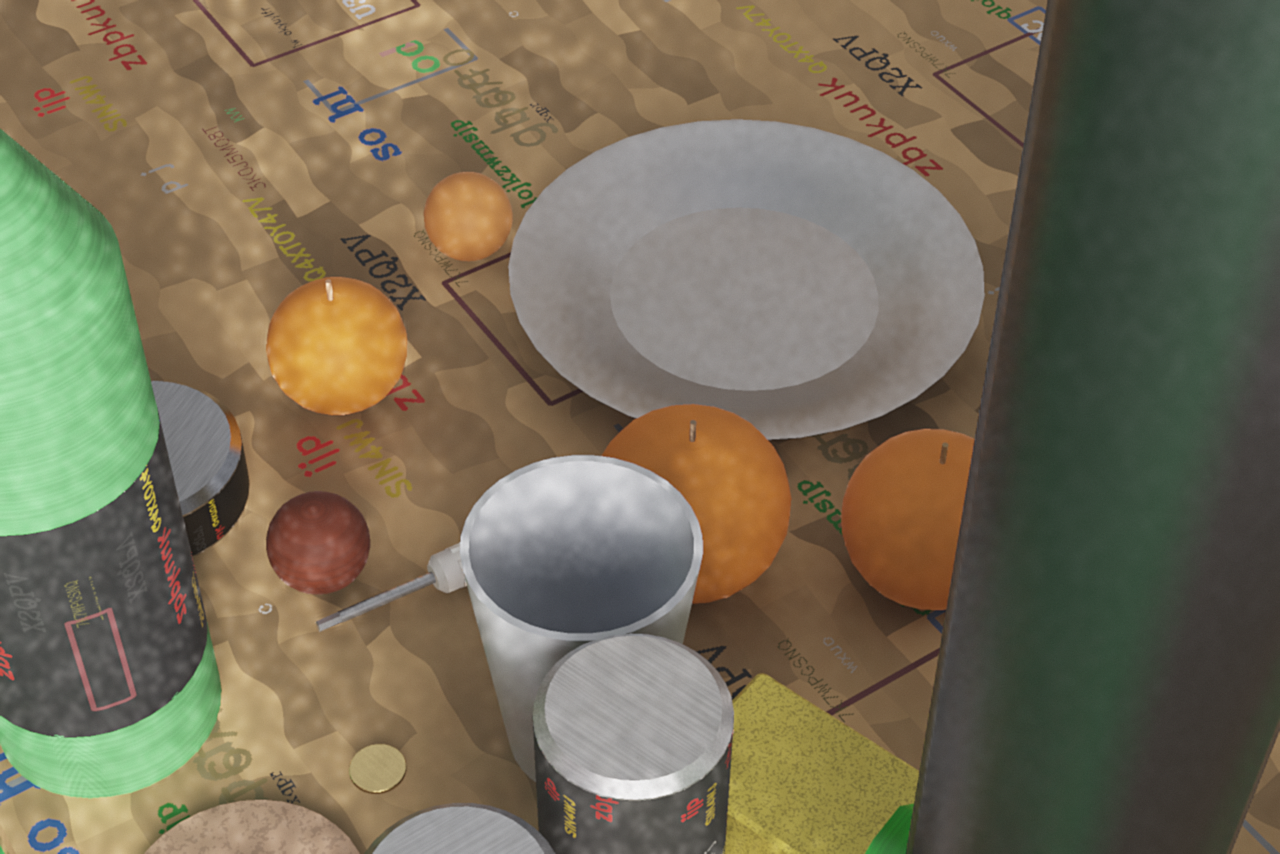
The sponge at (806, 778) and the ball at (468, 216) sit about 13.6 inches from each other.
The segment joining the plate at (747, 276) and the cup at (573, 571) has a length of 9.8 inches.
The ball at (468, 216) appears at a camera distance of 38.3 inches.
The distance from the camera to the plate at (747, 276) is 39.1 inches.
From the camera's viewpoint, the farther of the cup at (573, 571) and the point at (642, 204) is the point at (642, 204).
